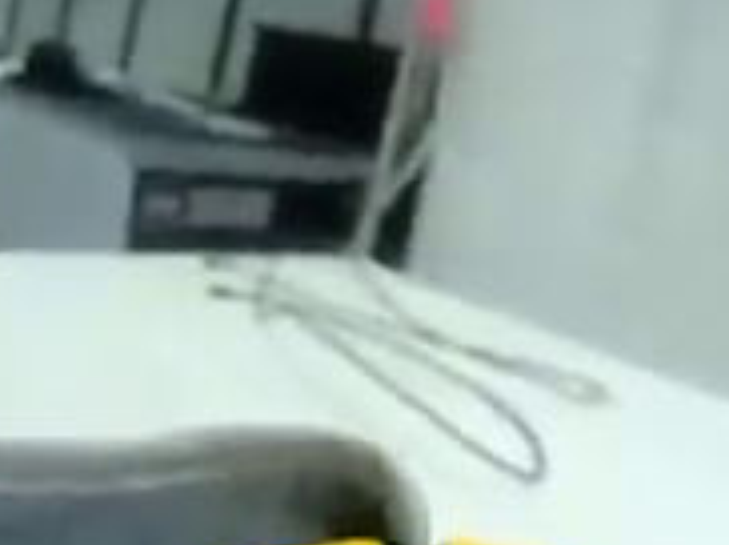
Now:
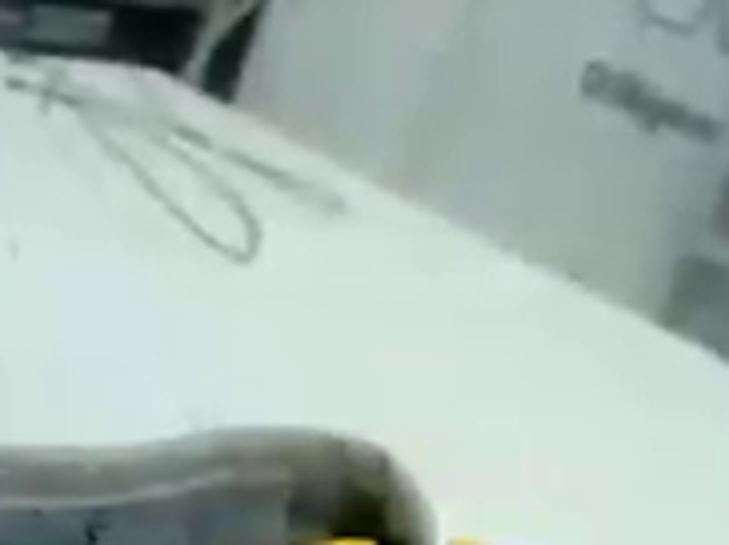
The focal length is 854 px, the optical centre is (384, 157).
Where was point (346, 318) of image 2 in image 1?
[664, 535]
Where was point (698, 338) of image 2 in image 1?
out of view
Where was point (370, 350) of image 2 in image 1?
out of view
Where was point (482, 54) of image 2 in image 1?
[656, 192]
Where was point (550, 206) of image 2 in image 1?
out of view
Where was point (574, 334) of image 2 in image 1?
out of view
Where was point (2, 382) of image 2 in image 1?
out of view
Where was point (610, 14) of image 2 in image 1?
out of view
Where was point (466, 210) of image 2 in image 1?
[658, 354]
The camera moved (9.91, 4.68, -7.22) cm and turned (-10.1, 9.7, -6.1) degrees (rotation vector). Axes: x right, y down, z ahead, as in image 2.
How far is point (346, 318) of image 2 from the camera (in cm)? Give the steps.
Match in image 1: (664, 535)
Lens distortion: too large to triangulate
Estimated depth ≈ 62.9 cm
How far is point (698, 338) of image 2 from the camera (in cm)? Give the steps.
Match in image 1: out of view, so can't triangulate
Estimated depth ≈ 234.0 cm
